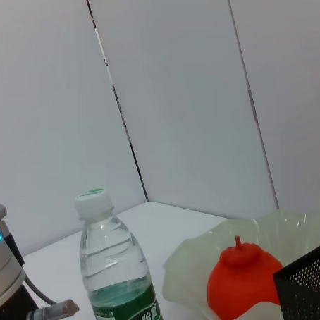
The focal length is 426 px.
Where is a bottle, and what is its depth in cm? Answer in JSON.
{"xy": [115, 268], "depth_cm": 37.8}
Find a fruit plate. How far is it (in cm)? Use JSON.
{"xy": [192, 260], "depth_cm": 50.6}
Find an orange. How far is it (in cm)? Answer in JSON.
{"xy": [243, 277], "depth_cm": 41.8}
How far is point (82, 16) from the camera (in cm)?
88.0
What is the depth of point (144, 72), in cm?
79.7
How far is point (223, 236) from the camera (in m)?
0.539
